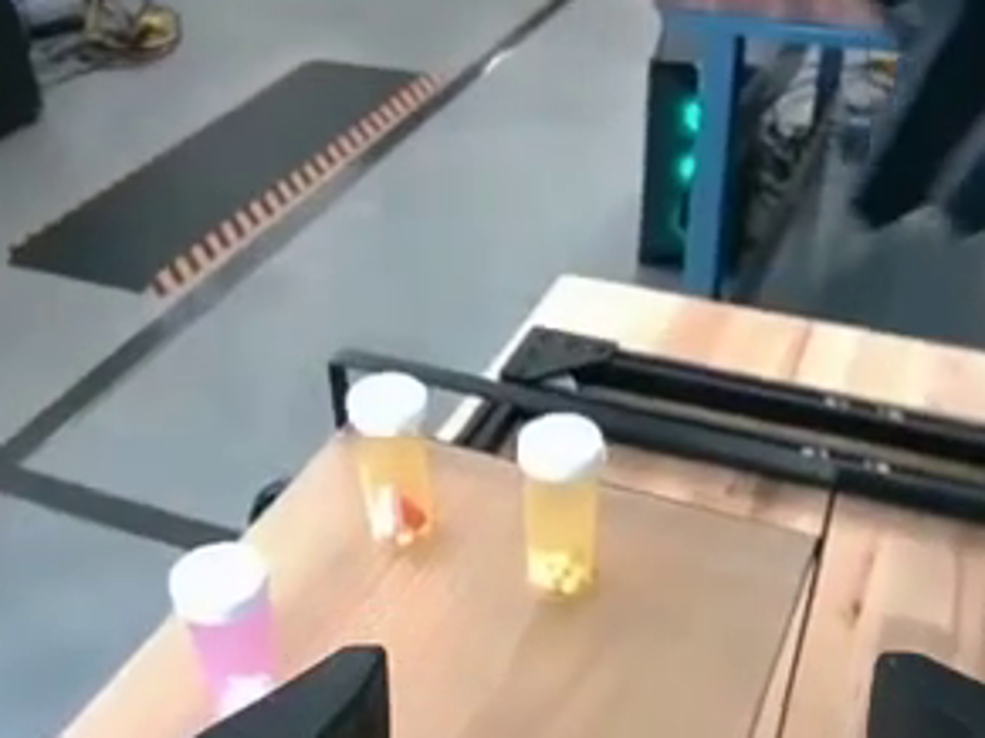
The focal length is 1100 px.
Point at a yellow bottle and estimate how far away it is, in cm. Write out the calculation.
Location: (556, 441)
Edge pixels: (561, 414), (561, 594)
Span in pixels = 594 - 414 = 180 px
Actual span ≈ 6.1 cm
Distance = focal length * actual span / span in pixels = 1100 * 6.1 / 180 = 37.3 cm
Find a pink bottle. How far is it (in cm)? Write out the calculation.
Location: (218, 577)
Edge pixels: (194, 639), (269, 608)
Span in pixels = sqrt((269 - 194)^2 + (639 - 608)^2) = 81 px
Actual span ≈ 2.2 cm
Distance = focal length * actual span / span in pixels = 1100 * 2.2 / 81 = 29.9 cm
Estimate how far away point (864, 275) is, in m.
2.277
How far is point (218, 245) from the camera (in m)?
2.700
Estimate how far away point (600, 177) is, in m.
2.922
